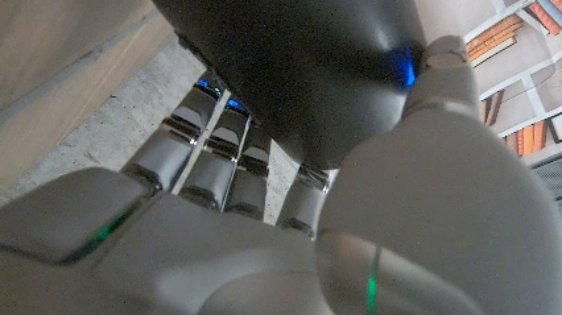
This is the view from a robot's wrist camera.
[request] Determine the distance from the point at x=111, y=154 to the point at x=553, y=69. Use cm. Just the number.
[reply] 92.1
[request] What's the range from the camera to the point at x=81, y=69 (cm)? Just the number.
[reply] 20.3
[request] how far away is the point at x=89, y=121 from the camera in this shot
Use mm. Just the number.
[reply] 431
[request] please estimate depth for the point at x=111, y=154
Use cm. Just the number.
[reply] 44.0
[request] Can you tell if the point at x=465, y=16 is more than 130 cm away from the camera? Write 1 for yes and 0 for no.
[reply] 0
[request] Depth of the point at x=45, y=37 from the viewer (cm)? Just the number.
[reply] 12.2
